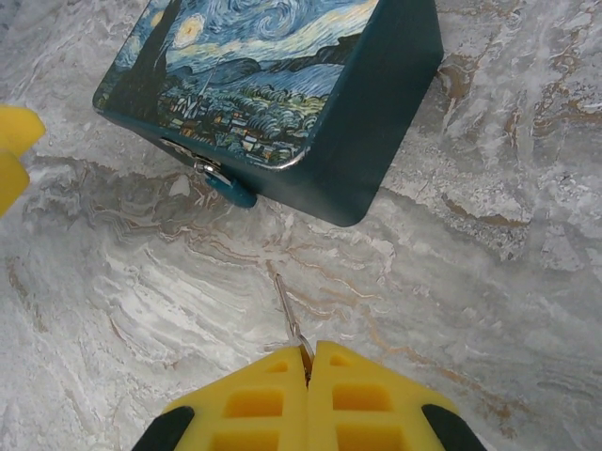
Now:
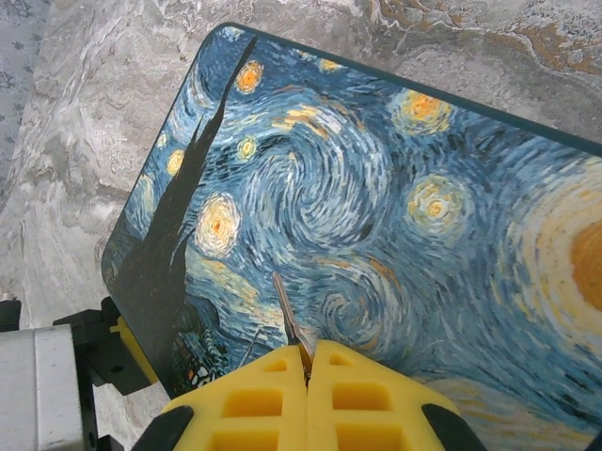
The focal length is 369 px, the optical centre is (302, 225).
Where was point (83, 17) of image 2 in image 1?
[39, 36]
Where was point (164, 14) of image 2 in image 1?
[109, 31]
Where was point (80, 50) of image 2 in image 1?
[33, 59]
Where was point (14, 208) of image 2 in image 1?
out of view
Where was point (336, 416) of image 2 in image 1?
on the gripper
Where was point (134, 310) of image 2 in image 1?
moved
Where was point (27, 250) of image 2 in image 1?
out of view
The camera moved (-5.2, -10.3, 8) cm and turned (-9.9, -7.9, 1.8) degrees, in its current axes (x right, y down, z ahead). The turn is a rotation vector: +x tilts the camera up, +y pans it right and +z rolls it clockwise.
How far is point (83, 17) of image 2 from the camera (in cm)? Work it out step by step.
Match in image 1: (39, 36)
Lens distortion: small
Without the rotation = (39, 36) rotated by (9.9, 7.9, -1.8) degrees = (80, -23)
Parallax in y = -23 − 17 = -40 px
Pixels from centre = -23 − 225 = -248 px
Depth = (focal length × move down − pixels from centre × move ahead) ÷ parallax = (369 × (-10.3) − (-248) × 8) ÷ (-40) = (-3800.7 − (-1984)) ÷ (-40) = -1816.7 ÷ (-40) = 45.4 cm
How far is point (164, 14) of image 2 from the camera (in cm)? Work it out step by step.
Match in image 1: (109, 31)
Lens distortion: small
Without the rotation = (109, 31) rotated by (9.9, 7.9, -1.8) degrees = (146, -37)
Parallax in y = -37 − 14 = -51 px
Pixels from centre = -37 − 225 = -262 px
Depth = (focal length × move down − pixels from centre × move ahead) ÷ parallax = (369 × (-10.3) − (-262) × 8) ÷ (-51) = (-3800.7 − (-2096)) ÷ (-51) = -1704.7 ÷ (-51) = 33.4 cm
